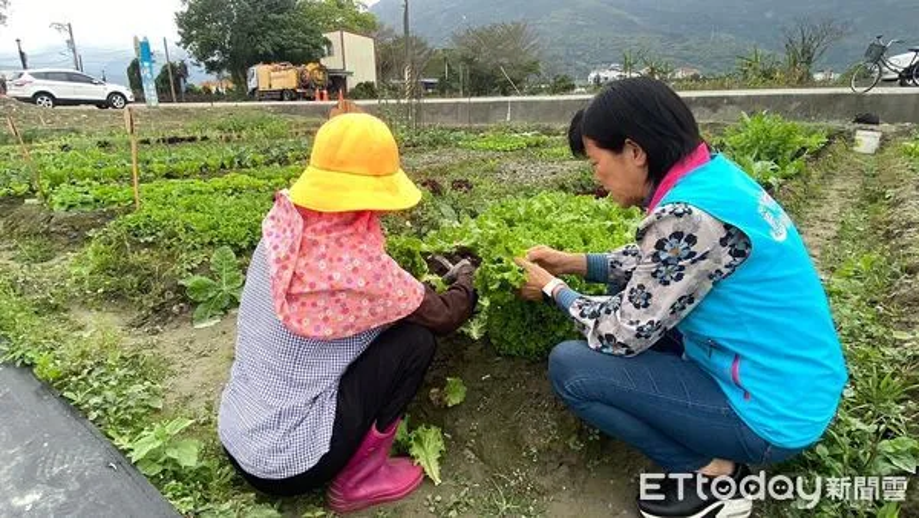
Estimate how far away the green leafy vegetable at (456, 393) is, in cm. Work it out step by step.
Endpoints: (453, 377), (453, 406)
Actual span ~ 13.7 cm
Apparent span = 406 - 377 = 29 px
Focal length ~ 580 px
Distance from the camera = focal length * actual span / apparent span = 580 * 13.7 / 29 = 274.0 cm
